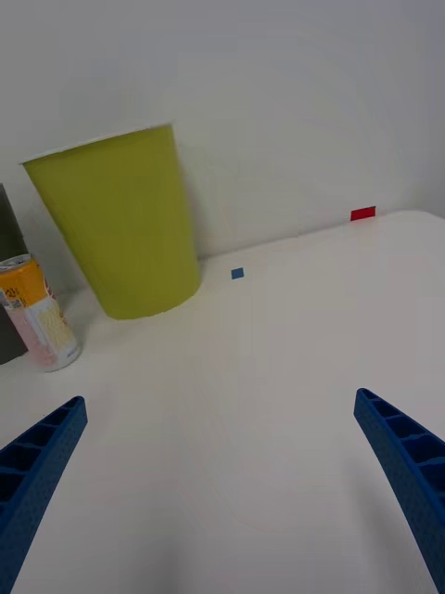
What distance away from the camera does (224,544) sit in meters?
0.211

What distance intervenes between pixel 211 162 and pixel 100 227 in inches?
9.73

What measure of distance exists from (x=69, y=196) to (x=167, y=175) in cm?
11.9

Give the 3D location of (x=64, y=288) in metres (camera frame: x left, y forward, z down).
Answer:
(0.299, 0.690, -0.018)

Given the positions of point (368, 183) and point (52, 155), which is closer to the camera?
point (52, 155)

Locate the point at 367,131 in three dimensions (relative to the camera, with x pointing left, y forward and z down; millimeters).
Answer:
(-238, 587, -271)

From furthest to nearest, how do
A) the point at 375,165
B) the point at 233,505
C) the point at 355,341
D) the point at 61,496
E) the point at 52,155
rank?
the point at 375,165, the point at 52,155, the point at 355,341, the point at 61,496, the point at 233,505

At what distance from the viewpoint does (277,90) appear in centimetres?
55.3

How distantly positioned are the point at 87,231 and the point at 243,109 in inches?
12.37

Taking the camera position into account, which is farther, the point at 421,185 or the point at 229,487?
the point at 421,185

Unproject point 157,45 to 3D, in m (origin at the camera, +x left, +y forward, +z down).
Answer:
(0.092, 0.518, -0.364)

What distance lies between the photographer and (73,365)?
438mm

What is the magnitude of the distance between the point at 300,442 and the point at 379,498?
0.204ft

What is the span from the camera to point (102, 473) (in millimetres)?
279

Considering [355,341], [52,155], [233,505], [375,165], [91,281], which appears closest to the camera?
[233,505]

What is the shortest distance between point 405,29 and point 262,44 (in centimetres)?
20.9

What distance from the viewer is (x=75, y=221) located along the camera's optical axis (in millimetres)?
439

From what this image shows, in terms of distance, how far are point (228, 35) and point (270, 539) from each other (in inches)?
23.74

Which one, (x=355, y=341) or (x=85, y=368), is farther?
(x=85, y=368)

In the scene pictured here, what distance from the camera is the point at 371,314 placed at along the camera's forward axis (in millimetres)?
382

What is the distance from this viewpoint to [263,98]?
55.8cm

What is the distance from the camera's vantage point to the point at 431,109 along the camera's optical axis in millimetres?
579

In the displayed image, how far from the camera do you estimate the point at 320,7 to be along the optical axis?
0.509 meters
